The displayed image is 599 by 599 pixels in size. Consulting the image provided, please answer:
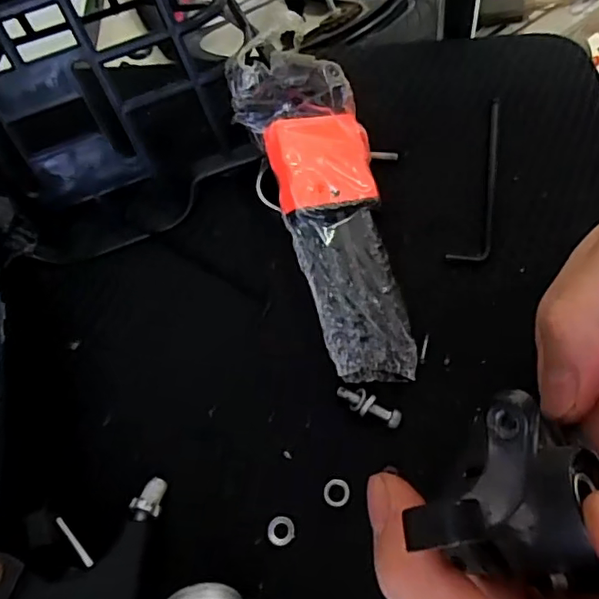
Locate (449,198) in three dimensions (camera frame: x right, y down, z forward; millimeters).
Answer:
(86, -58, 312)

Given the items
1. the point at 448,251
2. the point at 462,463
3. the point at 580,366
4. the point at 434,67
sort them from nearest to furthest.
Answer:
the point at 580,366 → the point at 462,463 → the point at 448,251 → the point at 434,67

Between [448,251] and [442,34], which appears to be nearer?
[448,251]

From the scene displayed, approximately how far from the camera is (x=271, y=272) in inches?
12.21

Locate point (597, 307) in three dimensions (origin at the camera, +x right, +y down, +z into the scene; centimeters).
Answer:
(8.9, 0.3, 16.3)

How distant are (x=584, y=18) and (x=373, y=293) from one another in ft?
2.24

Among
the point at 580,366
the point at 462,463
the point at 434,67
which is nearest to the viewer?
the point at 580,366

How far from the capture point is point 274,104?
0.28m

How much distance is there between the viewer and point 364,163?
29.4cm

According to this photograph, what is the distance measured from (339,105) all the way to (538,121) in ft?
0.45

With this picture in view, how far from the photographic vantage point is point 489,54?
0.34 meters

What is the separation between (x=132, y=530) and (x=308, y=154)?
0.19m

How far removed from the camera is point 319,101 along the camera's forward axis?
27.7 centimetres

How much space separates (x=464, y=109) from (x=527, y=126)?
4.0 centimetres

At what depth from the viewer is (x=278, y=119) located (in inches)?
11.37

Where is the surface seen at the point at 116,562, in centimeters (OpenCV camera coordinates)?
(-7.4, 10.6, 25.0)

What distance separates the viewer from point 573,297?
168mm

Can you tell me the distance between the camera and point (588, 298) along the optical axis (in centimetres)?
16.5

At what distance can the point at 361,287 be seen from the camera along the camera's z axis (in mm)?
284

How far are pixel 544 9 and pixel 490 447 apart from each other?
80.8 cm

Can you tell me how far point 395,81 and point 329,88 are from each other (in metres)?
0.09

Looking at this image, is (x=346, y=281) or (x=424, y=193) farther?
(x=424, y=193)
